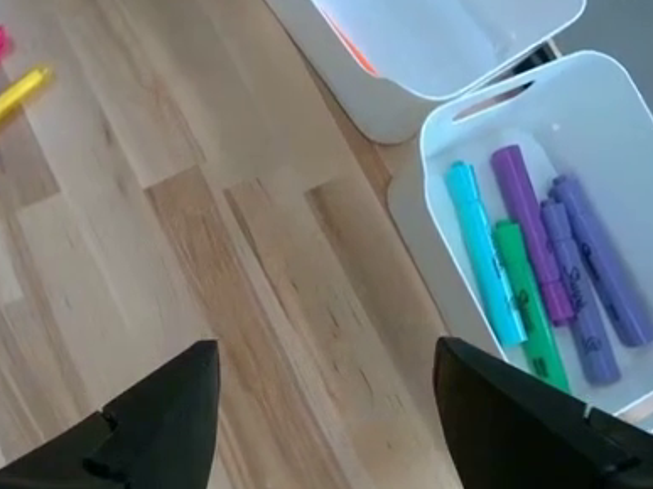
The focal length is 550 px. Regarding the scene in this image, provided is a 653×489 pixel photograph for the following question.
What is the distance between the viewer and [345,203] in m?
0.357

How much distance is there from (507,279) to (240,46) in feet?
0.752

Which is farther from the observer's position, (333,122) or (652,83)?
(652,83)

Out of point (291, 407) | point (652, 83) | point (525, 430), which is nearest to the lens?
point (525, 430)

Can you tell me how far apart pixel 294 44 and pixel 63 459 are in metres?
0.355

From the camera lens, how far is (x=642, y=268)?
360 mm

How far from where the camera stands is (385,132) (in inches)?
13.91

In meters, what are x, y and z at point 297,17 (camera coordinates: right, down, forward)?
(-0.019, -0.143, 0.350)

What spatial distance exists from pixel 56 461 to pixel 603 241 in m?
0.374

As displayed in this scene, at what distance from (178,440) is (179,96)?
310 millimetres

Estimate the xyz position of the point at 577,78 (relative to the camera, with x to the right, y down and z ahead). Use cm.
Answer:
(14.6, -9.7, 33.7)

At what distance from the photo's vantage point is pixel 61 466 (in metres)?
0.057

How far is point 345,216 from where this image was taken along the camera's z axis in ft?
1.163

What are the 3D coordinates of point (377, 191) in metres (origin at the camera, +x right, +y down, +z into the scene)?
(0.032, -0.034, 0.364)

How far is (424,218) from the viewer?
12.49 inches

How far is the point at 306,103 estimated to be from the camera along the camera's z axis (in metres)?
0.367

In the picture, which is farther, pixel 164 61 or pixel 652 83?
pixel 652 83

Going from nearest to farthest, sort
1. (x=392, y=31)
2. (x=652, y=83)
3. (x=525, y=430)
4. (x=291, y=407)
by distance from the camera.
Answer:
(x=525, y=430) → (x=291, y=407) → (x=392, y=31) → (x=652, y=83)

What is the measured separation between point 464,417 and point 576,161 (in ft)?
1.072

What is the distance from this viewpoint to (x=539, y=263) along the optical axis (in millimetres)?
354

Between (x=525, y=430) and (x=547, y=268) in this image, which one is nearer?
(x=525, y=430)

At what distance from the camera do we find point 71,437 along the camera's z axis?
64mm

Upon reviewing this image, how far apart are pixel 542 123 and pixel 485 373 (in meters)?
0.328
